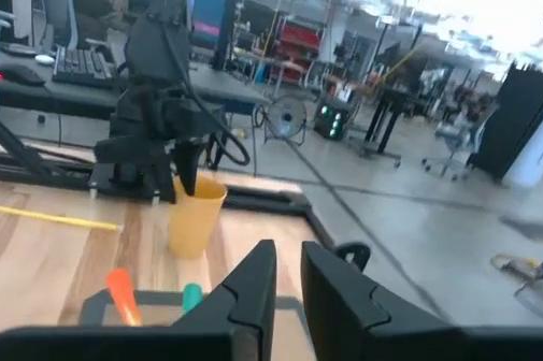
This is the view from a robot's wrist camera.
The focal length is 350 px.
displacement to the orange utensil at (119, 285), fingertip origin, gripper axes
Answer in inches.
5.0in to the left, 4.7in down and 6.1in forward
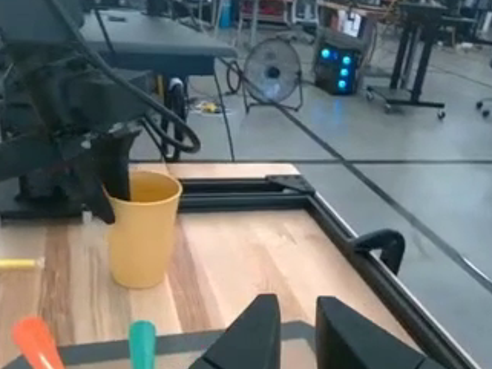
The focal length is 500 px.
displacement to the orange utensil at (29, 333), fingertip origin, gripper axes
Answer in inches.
5.6in to the left, 4.1in down and 6.2in forward
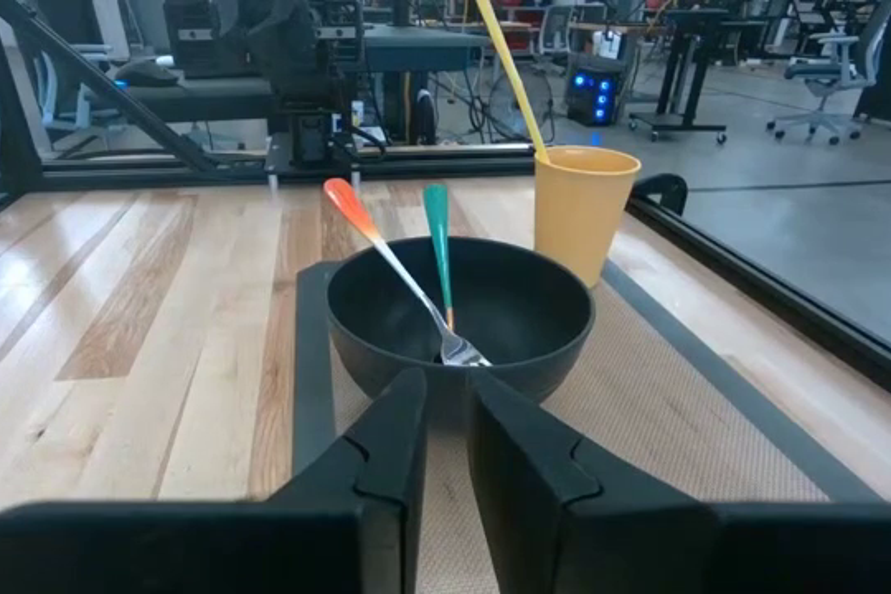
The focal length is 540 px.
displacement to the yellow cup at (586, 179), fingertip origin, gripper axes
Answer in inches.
5.1in to the right, 0.1in up and 11.8in forward
